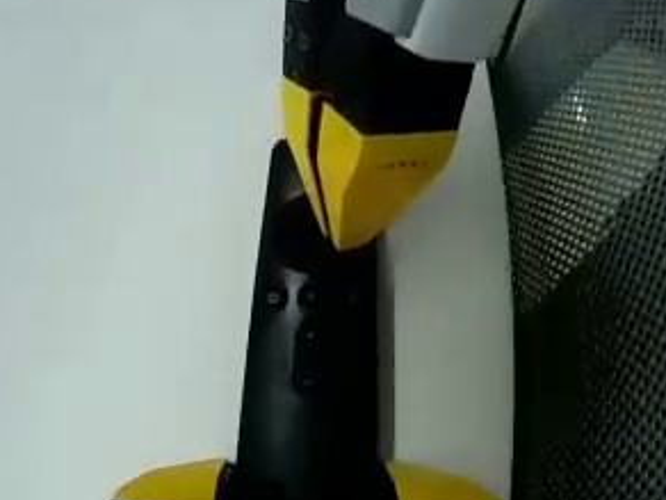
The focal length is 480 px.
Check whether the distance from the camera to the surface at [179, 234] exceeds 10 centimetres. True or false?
true
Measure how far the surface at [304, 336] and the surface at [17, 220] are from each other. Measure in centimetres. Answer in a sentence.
The distance of the surface at [304, 336] from the surface at [17, 220] is about 12.8 centimetres.
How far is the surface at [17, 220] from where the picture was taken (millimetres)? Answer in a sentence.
The estimated depth of the surface at [17, 220] from the camera is 165 millimetres.
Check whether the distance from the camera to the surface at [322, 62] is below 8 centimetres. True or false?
false
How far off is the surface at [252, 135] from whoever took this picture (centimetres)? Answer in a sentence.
From where the picture was taken, the surface at [252, 135] is about 18.8 centimetres away.
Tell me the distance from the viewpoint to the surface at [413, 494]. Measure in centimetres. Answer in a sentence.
The distance from the camera to the surface at [413, 494] is 9.0 centimetres.
